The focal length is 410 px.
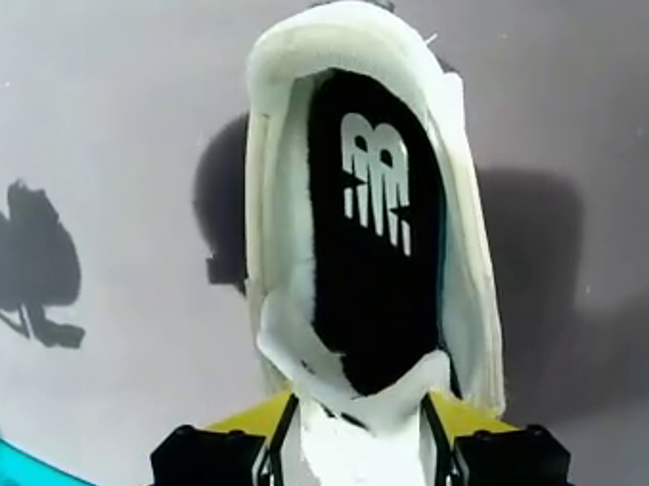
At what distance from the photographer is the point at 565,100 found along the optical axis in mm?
177

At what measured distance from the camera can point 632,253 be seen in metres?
0.19

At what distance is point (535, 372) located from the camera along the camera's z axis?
0.22 meters

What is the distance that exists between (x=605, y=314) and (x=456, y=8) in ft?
0.65

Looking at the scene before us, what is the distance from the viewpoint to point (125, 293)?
25.0 centimetres

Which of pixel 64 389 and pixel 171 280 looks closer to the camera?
pixel 171 280

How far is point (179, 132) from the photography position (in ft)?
0.71

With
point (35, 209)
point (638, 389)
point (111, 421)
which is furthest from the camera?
point (111, 421)

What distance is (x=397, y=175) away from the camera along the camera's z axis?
16.0 centimetres

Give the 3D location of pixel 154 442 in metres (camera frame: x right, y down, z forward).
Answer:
(-0.144, 0.164, 0.285)

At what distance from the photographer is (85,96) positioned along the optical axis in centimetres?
22.1

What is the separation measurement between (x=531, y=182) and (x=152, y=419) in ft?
1.02

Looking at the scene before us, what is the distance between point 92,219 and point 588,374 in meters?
0.34

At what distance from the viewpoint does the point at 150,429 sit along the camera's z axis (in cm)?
28.1

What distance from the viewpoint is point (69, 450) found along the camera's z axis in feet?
1.05

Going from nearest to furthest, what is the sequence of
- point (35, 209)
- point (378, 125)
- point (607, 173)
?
point (378, 125)
point (607, 173)
point (35, 209)

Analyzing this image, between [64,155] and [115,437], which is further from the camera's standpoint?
[115,437]

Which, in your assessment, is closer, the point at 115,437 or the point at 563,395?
the point at 563,395

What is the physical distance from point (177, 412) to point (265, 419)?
212 mm

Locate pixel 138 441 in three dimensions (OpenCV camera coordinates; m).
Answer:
(-0.161, 0.166, 0.288)

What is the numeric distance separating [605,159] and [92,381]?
393 millimetres

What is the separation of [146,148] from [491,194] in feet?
0.65

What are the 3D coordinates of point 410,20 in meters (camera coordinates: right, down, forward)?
(0.042, -0.114, 0.181)
